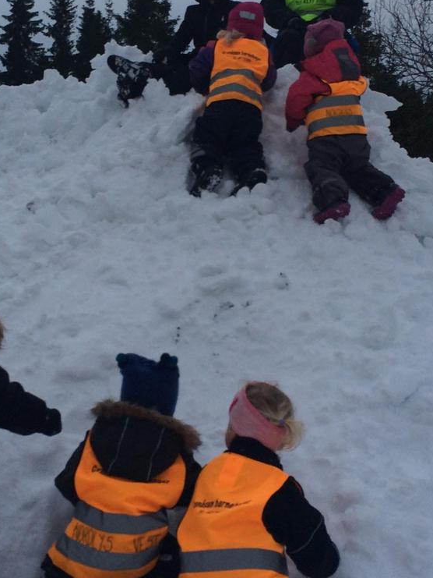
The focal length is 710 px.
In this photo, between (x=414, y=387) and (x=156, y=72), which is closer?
(x=414, y=387)

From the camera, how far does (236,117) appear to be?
567 cm

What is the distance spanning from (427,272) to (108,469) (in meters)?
2.91

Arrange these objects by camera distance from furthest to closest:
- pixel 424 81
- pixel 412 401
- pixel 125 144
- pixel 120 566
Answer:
pixel 424 81
pixel 125 144
pixel 412 401
pixel 120 566

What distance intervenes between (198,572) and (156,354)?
1.80m

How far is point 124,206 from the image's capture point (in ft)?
18.4

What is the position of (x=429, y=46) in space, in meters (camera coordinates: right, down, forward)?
(5.36, -6.10, 17.66)

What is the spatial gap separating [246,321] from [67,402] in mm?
1252

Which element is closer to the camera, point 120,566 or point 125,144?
point 120,566

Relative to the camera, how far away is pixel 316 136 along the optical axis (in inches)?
219

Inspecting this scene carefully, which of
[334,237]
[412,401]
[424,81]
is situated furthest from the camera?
[424,81]

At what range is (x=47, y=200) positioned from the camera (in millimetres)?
5942

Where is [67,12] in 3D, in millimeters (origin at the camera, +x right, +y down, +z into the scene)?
(-6533, -12113, 30342)

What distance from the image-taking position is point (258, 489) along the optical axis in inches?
115

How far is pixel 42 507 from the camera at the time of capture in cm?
350

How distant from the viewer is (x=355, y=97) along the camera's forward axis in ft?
18.2

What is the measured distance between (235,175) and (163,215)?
69 centimetres

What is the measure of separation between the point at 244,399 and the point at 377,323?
1.69 meters

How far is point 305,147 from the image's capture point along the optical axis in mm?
6006

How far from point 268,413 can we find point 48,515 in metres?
1.25

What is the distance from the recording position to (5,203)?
20.3 ft

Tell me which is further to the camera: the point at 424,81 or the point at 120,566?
the point at 424,81

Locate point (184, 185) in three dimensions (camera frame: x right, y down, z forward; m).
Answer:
(-0.26, -0.84, 5.71)
